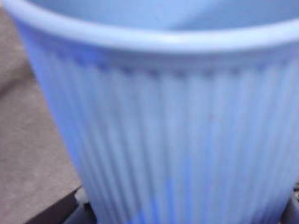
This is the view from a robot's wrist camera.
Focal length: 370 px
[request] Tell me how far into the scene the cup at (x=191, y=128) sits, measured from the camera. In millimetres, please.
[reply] ~60 millimetres.
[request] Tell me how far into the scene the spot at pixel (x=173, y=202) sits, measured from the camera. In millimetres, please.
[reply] ~75 millimetres.
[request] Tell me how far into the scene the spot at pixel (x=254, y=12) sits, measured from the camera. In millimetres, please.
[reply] ~105 millimetres.
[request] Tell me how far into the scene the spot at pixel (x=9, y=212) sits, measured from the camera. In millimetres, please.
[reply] ~388 millimetres.
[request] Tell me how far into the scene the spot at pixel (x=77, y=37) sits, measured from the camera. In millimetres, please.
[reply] ~54 millimetres.
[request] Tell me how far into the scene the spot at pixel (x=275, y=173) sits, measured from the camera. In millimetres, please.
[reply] ~74 millimetres.
